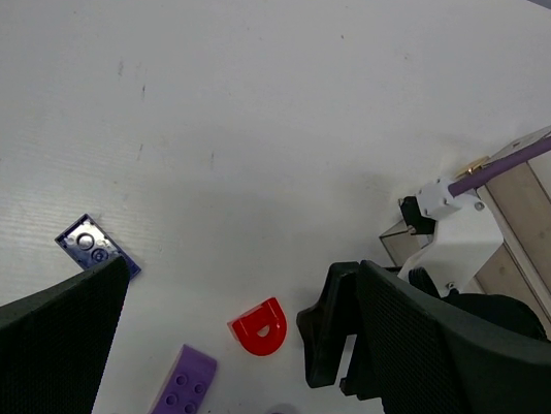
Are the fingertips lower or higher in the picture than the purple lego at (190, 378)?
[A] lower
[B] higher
B
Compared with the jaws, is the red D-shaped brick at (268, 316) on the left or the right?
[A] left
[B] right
B
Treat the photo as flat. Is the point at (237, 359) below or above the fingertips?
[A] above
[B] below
B
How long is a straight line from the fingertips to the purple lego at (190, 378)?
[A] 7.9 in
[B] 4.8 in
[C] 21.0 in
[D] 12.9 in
A
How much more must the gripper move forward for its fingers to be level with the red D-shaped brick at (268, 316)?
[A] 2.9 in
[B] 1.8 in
A
